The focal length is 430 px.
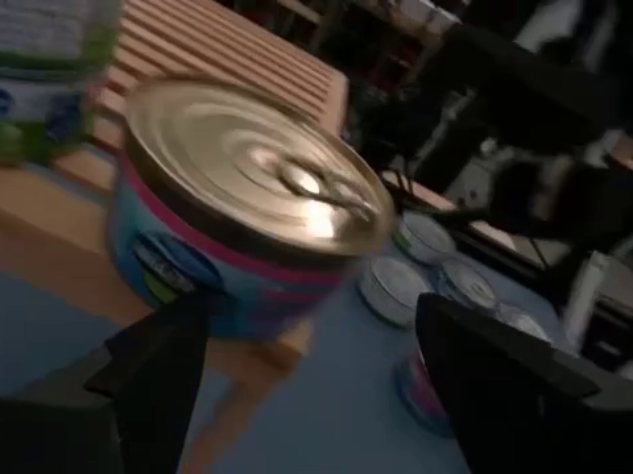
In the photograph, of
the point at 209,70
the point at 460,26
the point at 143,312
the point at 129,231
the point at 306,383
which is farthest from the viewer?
the point at 306,383

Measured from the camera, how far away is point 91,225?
12.7 centimetres

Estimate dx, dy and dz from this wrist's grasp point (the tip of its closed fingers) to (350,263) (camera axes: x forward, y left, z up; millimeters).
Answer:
(5, -8, 13)

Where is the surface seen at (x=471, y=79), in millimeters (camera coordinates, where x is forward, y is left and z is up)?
(212, -74, 76)

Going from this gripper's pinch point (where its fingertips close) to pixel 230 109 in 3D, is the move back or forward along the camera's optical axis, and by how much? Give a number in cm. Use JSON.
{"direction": "forward", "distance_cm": 2.5}

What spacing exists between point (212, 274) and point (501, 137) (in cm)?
19.1

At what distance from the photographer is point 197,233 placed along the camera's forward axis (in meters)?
0.10

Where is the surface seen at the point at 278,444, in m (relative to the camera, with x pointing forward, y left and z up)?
(0.295, 0.027, -0.145)

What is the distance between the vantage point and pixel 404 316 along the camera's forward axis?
0.46 m

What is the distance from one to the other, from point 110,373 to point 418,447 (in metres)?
0.35

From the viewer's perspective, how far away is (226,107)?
0.14 metres

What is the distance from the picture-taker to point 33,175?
128 mm

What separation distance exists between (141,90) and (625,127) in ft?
0.74

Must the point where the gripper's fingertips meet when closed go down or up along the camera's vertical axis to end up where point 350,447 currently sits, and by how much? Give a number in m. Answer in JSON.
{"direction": "down", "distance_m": 0.139}

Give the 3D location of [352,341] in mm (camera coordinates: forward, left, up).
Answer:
(417, -34, -101)

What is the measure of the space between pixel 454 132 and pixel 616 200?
4.648 feet

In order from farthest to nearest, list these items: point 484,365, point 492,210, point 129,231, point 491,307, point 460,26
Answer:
1. point 491,307
2. point 492,210
3. point 460,26
4. point 129,231
5. point 484,365

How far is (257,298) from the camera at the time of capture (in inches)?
4.41

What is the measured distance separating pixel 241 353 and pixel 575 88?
18.2 centimetres

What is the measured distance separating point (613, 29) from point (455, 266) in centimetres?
39.7

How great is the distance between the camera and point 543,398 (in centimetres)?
6.8

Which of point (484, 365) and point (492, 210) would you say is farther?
point (492, 210)

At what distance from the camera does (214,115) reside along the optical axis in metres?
0.13

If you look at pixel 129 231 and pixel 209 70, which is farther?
pixel 209 70

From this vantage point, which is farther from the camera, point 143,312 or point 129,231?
point 143,312

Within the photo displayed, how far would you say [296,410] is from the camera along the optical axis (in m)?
0.32

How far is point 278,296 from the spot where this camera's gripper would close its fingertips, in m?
0.01
